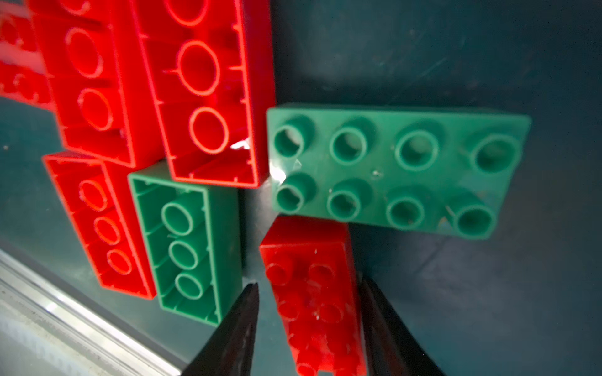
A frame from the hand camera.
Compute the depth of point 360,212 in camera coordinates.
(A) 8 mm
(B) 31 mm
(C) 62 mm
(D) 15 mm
C
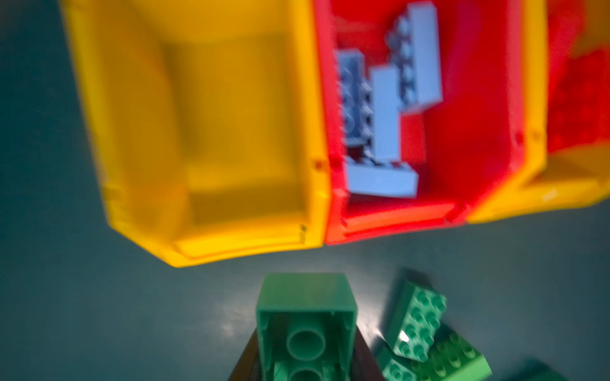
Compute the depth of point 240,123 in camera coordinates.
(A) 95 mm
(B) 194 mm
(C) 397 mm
B
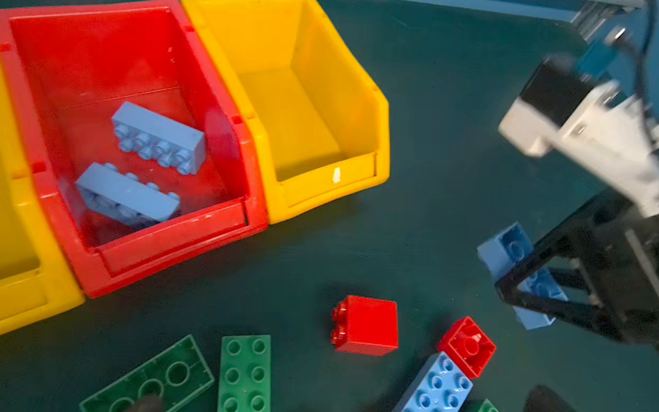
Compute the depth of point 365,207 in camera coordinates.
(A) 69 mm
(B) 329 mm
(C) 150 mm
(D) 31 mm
B
